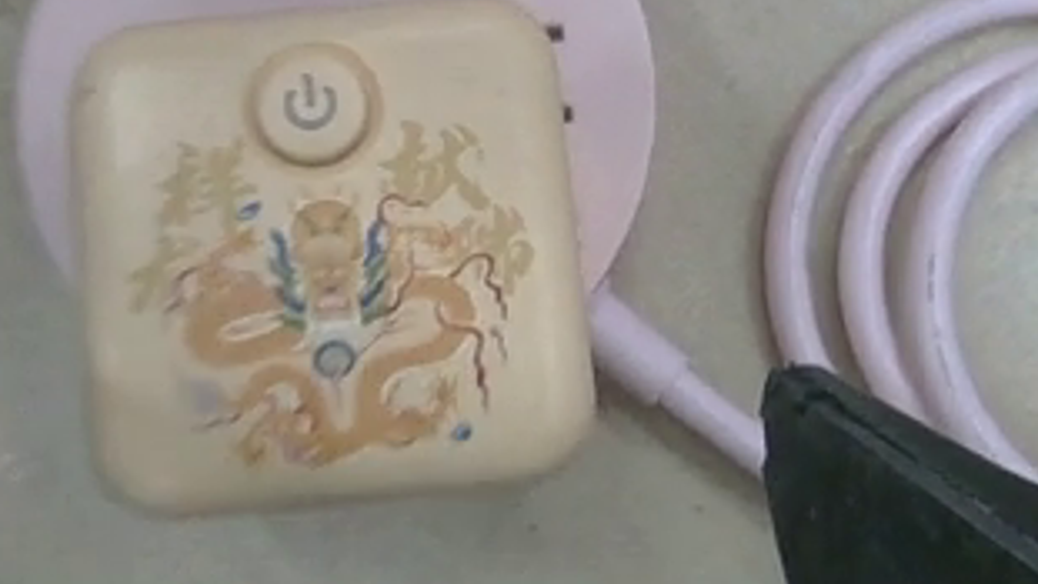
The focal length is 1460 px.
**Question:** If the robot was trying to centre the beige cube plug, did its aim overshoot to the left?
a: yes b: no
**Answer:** b

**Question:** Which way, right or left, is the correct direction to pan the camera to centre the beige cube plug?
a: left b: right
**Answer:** a

